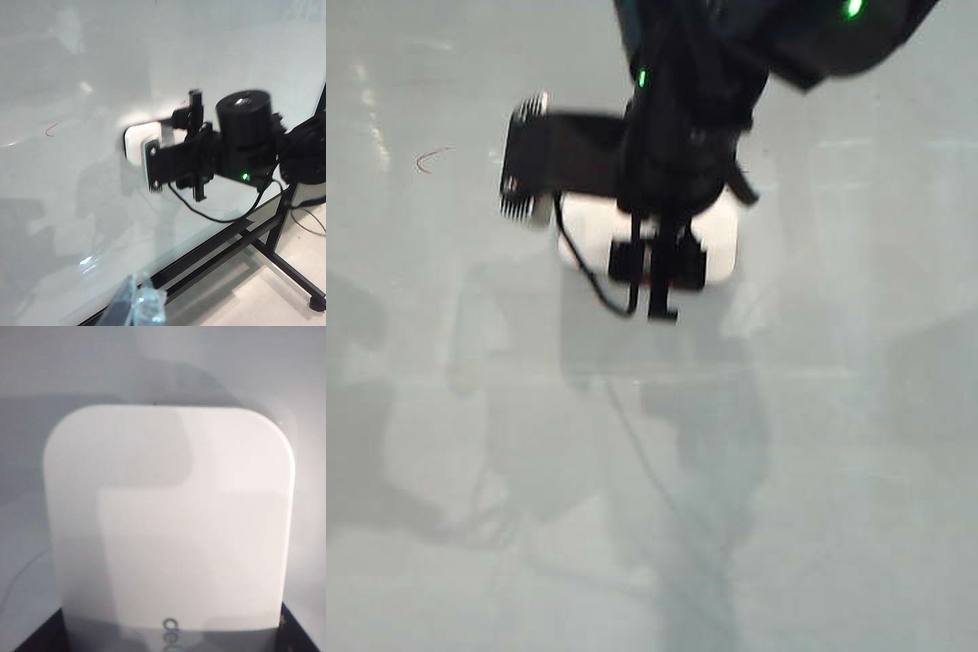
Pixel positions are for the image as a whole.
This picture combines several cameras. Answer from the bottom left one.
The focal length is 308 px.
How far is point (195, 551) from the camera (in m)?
0.082
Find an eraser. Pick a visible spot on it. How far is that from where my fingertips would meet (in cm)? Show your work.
Where the fingertips would meet: pixel (176, 608), depth ≈ 9.6 cm
Eraser: pixel (168, 523), depth ≈ 8.0 cm
Ahead = object depth − fingertip depth = 8.0 − 9.6 = -1.6 cm
Right of the fingertips ≈ -0.1 cm
Down from the fingertips ≈ -2.8 cm
Distance = √(ahead² + right² + down²) = √((-1.6)² + (-0.1)² + (-2.8)²) = 3.2 cm
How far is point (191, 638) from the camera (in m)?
0.087
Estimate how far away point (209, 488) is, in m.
0.078
